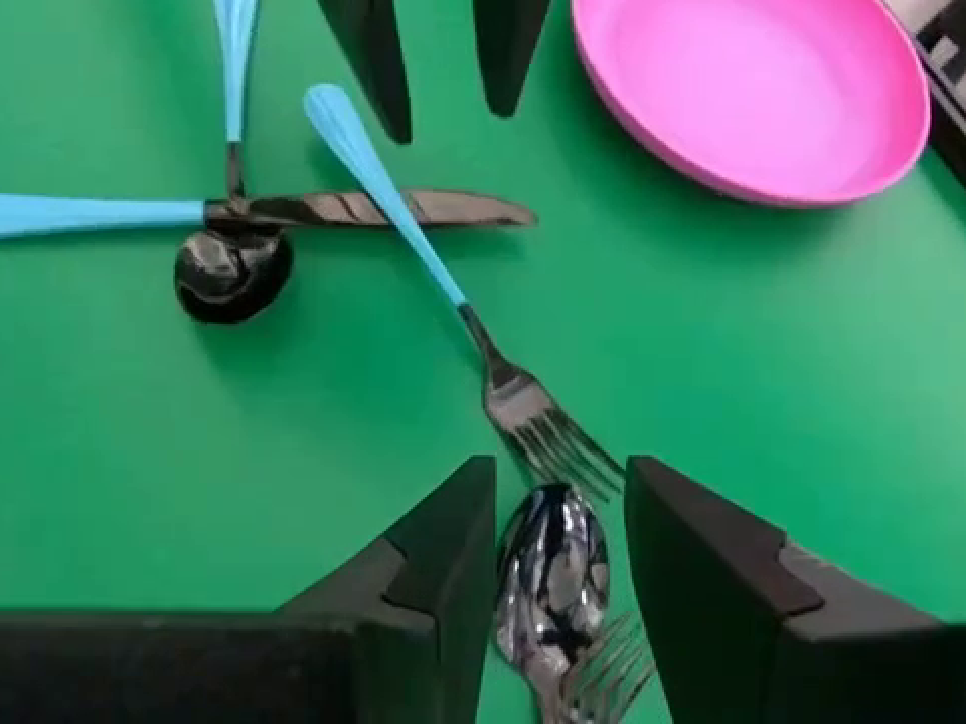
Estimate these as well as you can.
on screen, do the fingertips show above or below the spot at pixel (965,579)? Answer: Above.
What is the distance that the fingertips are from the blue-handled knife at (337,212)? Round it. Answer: 7 in.
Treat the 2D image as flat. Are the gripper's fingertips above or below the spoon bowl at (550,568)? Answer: Above.
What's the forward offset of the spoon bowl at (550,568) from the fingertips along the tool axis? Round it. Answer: 3 in.
